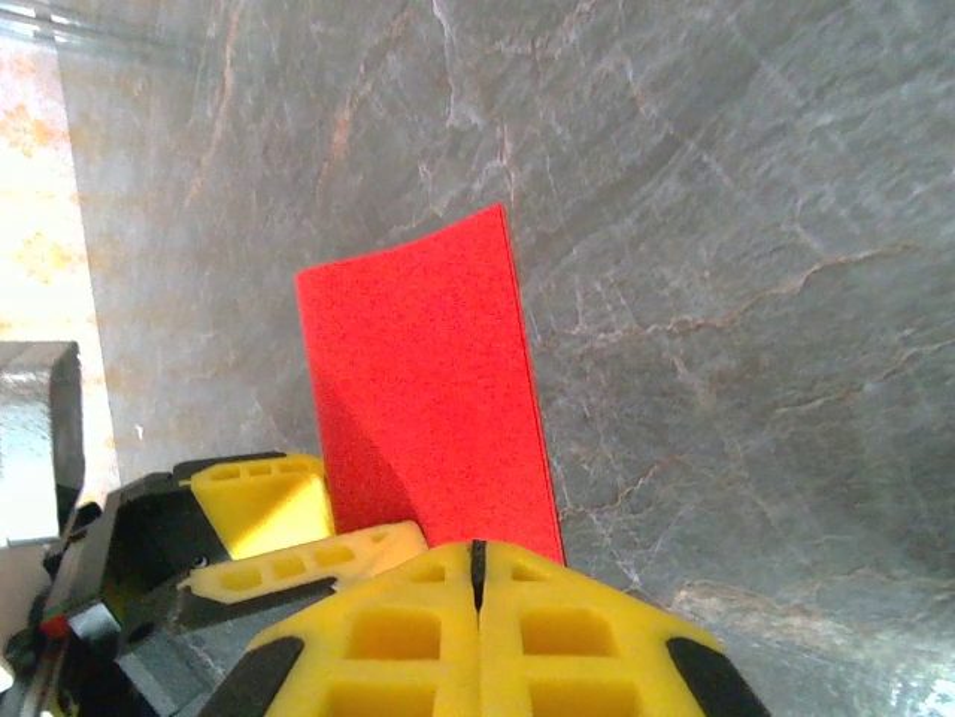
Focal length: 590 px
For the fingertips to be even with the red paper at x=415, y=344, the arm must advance 0.09 m.
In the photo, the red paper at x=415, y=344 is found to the left of the gripper.
